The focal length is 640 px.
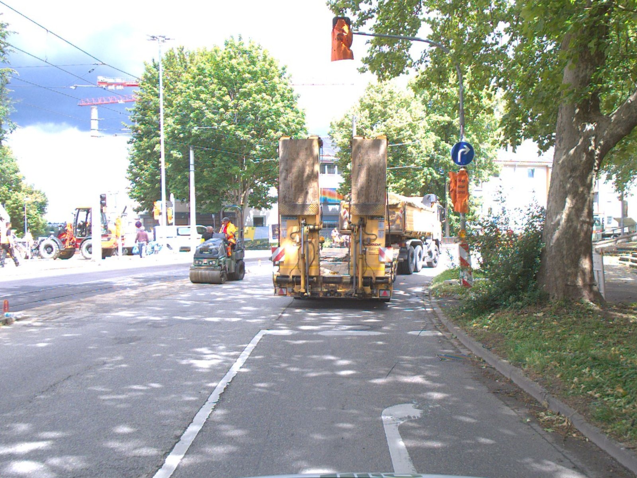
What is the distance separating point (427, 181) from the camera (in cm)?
5941

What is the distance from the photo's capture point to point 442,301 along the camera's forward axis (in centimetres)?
1505

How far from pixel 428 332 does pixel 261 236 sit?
143 feet

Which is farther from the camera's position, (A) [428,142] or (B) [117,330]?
(A) [428,142]

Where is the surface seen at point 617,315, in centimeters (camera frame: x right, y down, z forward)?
(439, 107, 933)

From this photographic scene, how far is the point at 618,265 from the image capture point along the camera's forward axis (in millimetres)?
21331

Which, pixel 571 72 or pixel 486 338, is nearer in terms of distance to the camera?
pixel 486 338

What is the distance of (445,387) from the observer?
6638mm

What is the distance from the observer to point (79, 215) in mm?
33733

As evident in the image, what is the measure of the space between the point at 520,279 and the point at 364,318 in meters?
3.17

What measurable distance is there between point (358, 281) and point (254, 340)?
3.97 m

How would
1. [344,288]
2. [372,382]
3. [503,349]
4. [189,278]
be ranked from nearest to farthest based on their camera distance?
[372,382] → [503,349] → [344,288] → [189,278]

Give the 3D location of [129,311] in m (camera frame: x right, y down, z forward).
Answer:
(-3.81, 1.39, 13.10)

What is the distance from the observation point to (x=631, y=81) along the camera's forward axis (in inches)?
430

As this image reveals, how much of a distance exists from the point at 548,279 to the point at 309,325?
407cm

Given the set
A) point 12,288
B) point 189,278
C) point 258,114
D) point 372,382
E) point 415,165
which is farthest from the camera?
point 415,165

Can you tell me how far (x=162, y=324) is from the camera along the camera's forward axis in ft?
37.2

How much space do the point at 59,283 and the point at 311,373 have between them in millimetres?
14307

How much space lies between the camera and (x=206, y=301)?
596 inches

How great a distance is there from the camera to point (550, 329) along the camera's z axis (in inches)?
337

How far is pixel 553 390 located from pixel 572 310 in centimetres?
379

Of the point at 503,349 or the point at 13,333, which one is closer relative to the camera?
the point at 503,349

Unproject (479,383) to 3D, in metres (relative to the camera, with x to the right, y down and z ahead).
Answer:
(1.71, 1.46, 6.77)
